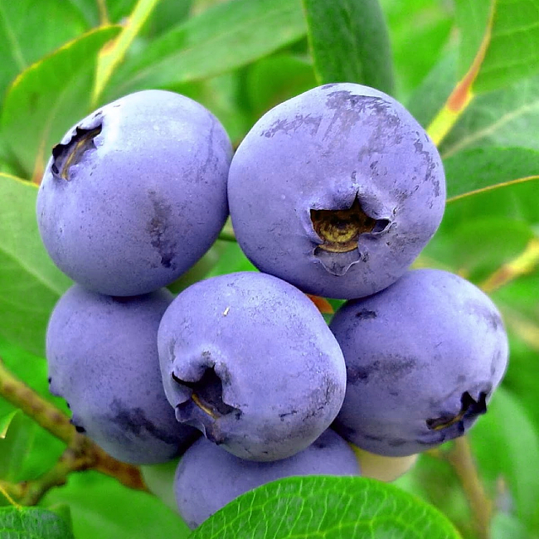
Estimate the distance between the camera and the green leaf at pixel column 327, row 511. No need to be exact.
~75 millimeters
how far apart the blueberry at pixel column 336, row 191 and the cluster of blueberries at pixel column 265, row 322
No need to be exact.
~11 millimeters
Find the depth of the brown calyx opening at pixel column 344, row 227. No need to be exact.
~81 millimeters
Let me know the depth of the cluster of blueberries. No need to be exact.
~76 millimeters
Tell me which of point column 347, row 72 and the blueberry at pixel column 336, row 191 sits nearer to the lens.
the blueberry at pixel column 336, row 191
